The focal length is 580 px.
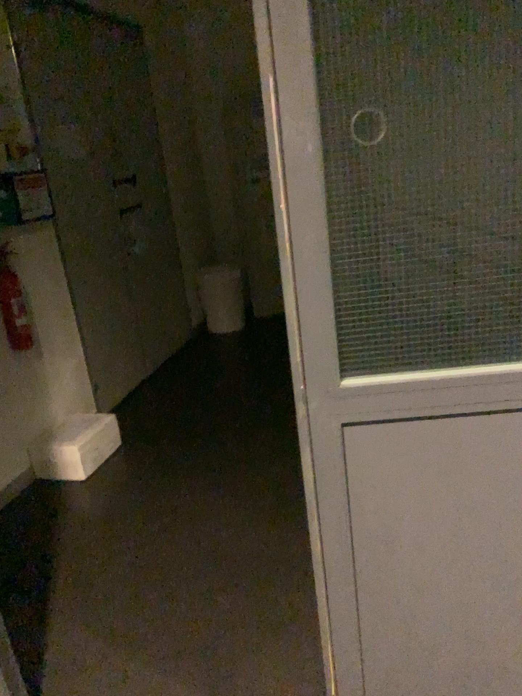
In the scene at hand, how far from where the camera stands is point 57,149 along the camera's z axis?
131 inches

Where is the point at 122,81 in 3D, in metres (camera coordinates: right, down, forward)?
(-0.97, -1.83, 4.12)

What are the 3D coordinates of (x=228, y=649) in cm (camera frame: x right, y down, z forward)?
(-10, 98, 186)

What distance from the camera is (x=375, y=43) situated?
984mm

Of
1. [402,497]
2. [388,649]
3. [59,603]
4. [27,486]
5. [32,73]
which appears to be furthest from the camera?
[32,73]

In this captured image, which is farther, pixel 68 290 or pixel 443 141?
pixel 68 290

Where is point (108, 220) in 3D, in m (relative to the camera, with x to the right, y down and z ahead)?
(-1.00, -0.79, 3.86)

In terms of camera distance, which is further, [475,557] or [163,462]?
[163,462]

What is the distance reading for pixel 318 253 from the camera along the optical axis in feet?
3.53

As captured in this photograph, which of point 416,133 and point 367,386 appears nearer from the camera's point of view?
point 416,133

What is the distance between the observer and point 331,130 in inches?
40.9

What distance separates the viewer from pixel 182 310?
493 cm

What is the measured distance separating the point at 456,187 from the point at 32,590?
2.04 meters

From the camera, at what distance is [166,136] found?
186 inches

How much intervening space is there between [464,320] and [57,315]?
2.61m

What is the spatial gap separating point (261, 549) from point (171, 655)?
56 cm

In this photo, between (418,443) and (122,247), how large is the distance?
322 centimetres

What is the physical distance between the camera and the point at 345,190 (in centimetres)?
106

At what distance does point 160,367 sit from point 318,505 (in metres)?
3.35

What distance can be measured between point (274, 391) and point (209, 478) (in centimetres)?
104

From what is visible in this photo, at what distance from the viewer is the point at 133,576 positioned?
224 cm

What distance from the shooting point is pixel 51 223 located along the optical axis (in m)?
3.23

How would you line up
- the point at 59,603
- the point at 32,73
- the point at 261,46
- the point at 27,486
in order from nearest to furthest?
1. the point at 261,46
2. the point at 59,603
3. the point at 27,486
4. the point at 32,73
